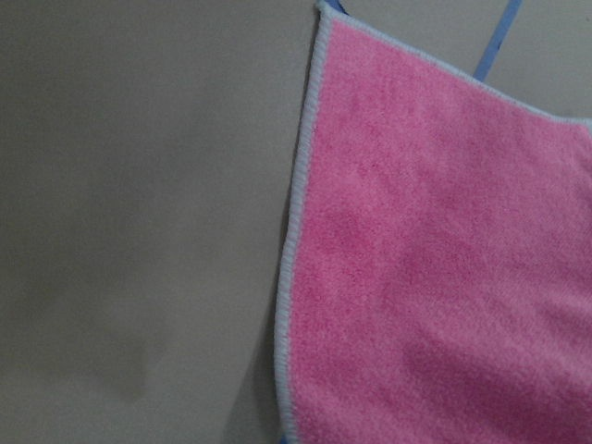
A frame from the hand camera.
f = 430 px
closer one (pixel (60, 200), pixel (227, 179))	Pixel (60, 200).
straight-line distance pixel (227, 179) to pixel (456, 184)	14.6 centimeters.
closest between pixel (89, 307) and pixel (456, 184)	Pixel (89, 307).
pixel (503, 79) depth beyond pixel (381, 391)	6.6 centimeters.
